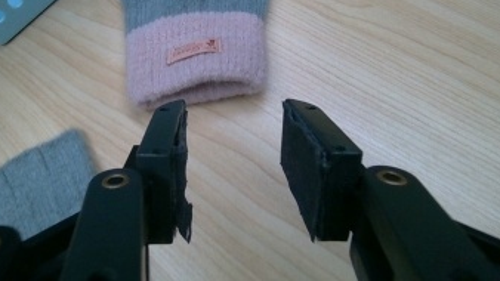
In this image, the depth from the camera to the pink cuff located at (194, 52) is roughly 18 cm.
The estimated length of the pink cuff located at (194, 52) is 8 cm.
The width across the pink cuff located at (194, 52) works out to 5 cm.
